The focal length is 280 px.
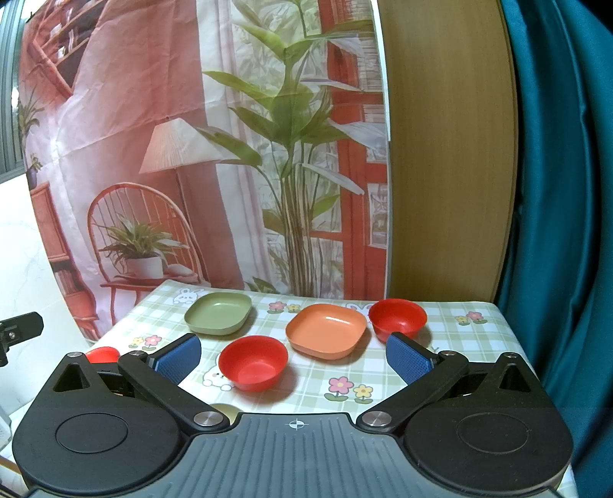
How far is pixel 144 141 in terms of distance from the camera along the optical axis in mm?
609

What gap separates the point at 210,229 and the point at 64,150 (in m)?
0.576

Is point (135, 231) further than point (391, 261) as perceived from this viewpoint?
Yes

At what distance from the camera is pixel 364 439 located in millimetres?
51

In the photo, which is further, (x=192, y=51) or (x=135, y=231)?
(x=135, y=231)

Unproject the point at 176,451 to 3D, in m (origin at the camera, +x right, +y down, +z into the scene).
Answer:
(-0.023, 0.036, 0.045)

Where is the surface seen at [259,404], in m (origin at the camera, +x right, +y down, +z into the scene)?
(-0.057, 0.217, 0.429)

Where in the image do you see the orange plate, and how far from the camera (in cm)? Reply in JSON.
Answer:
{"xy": [326, 330], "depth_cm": 58.0}

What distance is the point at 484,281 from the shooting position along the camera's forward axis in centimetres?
61.3

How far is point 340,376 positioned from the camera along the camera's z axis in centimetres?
47.2

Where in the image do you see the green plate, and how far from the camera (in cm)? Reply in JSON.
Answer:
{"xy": [218, 313], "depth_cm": 66.1}

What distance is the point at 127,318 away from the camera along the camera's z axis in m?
0.660

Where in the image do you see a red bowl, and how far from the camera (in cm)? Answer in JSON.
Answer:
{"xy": [397, 315], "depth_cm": 56.8}

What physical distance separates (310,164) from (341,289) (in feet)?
1.043

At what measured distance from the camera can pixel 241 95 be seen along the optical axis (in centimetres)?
53.7

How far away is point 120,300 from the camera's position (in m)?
0.915

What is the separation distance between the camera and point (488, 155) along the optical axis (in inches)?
19.28

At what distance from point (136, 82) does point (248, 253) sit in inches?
21.84

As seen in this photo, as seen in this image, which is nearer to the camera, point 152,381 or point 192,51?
point 152,381

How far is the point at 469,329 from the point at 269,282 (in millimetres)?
522
